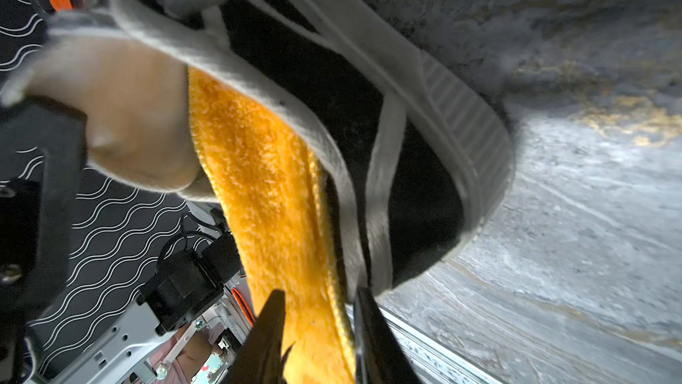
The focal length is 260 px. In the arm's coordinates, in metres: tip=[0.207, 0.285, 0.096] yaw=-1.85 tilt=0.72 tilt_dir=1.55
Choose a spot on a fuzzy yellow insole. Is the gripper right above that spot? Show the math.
Fuzzy yellow insole: at (259, 163)
Going straight down, the gripper lands at: (323, 304)
Gap right in the image ≈ -0.037 m
Gap up in the image ≈ 0.038 m
Image right, in the arm's axes = (cos(yaw), sin(yaw)) = (cos(-1.85), sin(-1.85)) = (-0.276, -0.961)
Image up, in the arm's axes = (-sin(yaw), cos(yaw)) = (0.961, -0.276)
Move = gap right * image right + gap up * image up = -0.037 * (-0.276, -0.961) + 0.038 * (0.961, -0.276) = (0.047, 0.025) m
Goal = tip + move = (0.207, 0.285) + (0.047, 0.025) = (0.254, 0.310) m
Distance to move = sqrt(0.047^2 + 0.025^2) = 0.053 m
Lined up (within 0.02 m)? 0.053 >= 0.02, so no
